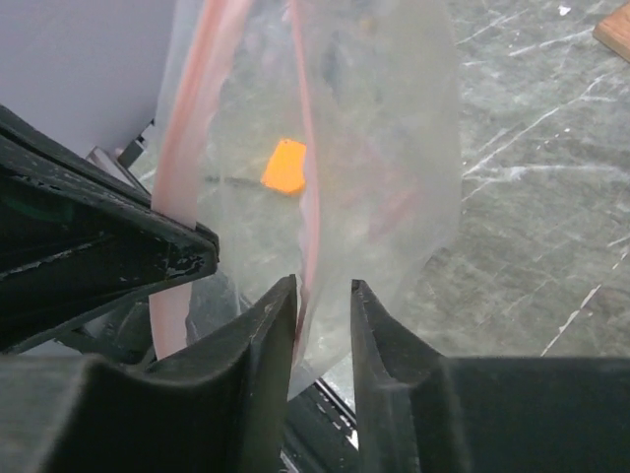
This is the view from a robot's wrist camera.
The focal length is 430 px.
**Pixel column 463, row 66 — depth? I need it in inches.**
17.2 inches

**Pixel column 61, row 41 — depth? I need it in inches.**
19.5 inches

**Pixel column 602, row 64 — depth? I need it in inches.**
15.1 inches

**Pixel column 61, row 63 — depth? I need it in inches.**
20.1 inches

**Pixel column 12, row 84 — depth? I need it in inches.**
19.3 inches

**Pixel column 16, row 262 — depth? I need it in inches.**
4.9 inches

